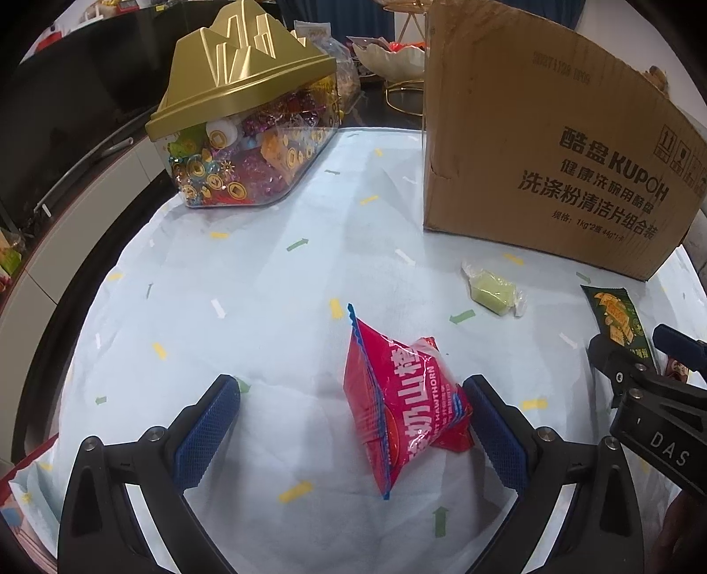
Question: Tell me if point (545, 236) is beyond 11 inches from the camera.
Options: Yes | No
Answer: No

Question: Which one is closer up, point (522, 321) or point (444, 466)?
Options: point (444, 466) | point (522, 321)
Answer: point (444, 466)

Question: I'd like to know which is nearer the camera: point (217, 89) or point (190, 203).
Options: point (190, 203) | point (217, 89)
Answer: point (217, 89)

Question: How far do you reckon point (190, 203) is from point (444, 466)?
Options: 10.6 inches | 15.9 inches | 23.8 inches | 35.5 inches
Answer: 10.6 inches

